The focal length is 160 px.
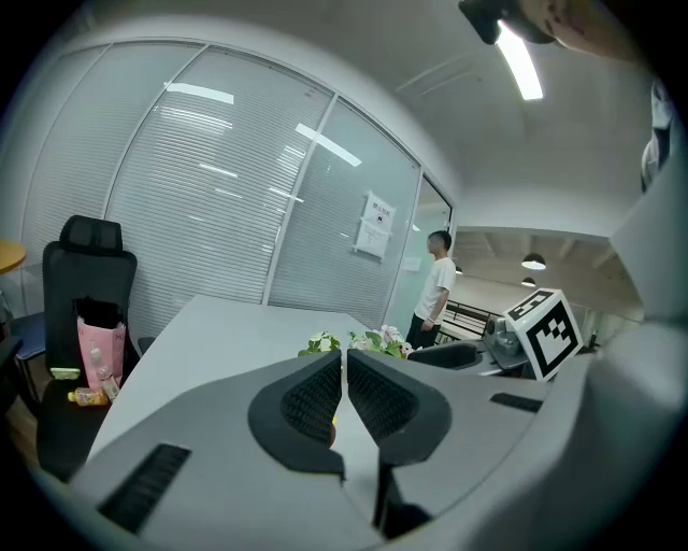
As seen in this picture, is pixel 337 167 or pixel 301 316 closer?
pixel 301 316

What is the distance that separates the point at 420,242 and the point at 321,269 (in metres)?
1.277

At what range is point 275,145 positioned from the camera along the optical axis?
781 mm

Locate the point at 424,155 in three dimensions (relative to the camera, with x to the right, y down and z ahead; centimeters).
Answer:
(93.2, -136.3, 151.6)

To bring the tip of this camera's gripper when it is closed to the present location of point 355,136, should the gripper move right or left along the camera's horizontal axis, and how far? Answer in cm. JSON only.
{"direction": "right", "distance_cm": 8.6}

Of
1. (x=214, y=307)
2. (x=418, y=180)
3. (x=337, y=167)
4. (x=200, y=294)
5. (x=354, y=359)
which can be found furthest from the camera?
(x=418, y=180)

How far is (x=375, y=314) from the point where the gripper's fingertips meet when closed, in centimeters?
142.4

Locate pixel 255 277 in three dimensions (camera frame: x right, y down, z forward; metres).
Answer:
(-0.508, 0.020, 0.873)

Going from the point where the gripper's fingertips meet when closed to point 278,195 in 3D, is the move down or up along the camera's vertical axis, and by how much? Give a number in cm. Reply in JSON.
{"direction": "up", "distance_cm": 51.0}

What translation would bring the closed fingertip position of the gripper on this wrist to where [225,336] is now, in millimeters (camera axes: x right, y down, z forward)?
(-425, 169, 370)

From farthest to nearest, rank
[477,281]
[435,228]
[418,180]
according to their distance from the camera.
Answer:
1. [477,281]
2. [435,228]
3. [418,180]

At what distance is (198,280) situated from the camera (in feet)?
2.308

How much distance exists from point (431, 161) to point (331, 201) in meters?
1.549

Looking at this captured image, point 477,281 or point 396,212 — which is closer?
point 396,212

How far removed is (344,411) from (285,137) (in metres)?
1.320

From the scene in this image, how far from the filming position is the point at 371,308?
4.637 ft

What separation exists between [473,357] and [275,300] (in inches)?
39.00

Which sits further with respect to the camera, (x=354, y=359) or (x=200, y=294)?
(x=200, y=294)

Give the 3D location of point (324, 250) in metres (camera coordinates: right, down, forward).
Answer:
(-0.128, -0.158, 1.078)

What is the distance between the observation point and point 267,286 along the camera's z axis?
90.6cm

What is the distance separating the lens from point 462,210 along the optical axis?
2.093 metres

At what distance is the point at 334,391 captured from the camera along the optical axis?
94mm

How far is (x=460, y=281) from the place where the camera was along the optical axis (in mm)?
4093

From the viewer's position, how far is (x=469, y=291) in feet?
12.725

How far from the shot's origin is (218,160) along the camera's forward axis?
642mm

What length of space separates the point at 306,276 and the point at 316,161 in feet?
2.490

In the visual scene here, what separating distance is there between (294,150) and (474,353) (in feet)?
3.935
